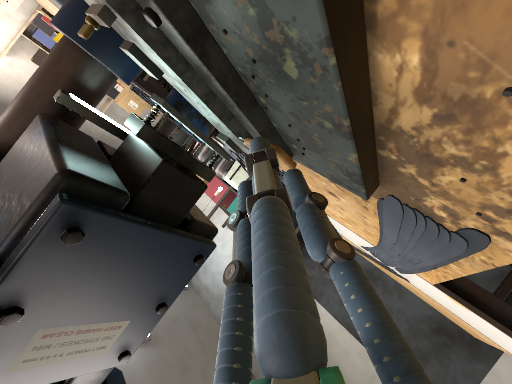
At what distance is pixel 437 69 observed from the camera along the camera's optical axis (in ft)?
0.486

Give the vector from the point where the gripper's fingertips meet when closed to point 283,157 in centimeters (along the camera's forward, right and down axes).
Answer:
(-0.4, 1.1, -1.6)

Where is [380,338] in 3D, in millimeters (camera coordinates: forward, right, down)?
(90, 48, 56)

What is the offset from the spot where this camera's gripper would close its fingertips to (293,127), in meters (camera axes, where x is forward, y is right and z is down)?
(0.128, 0.039, -0.074)

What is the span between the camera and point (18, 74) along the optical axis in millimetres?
4118

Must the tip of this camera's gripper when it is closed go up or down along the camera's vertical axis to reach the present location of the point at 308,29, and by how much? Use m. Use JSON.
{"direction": "up", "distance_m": 0.088}

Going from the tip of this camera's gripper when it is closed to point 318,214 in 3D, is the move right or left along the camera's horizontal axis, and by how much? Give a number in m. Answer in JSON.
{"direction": "right", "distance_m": 0.029}

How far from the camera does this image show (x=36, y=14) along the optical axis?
3.736 meters

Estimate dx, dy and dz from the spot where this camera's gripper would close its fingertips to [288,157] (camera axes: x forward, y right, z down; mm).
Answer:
(-2, 15, -16)

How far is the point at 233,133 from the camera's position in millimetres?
355

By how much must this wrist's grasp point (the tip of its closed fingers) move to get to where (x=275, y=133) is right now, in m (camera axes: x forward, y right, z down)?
(0.187, 0.021, -0.081)

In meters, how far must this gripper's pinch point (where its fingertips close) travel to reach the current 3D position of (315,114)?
0.100

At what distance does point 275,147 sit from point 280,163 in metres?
0.020

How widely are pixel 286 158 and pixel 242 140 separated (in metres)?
0.091

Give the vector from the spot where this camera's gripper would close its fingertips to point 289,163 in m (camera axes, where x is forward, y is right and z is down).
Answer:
(0.000, 0.016, -0.012)

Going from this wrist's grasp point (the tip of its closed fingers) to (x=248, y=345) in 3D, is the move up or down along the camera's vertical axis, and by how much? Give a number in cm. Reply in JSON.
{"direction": "down", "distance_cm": 7.7}

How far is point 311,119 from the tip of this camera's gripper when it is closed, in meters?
0.109

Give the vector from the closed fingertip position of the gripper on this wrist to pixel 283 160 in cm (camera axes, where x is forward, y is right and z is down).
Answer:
(-0.2, 1.1, -1.4)

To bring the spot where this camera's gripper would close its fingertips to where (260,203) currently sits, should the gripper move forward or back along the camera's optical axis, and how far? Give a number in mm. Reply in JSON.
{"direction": "back", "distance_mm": 86}
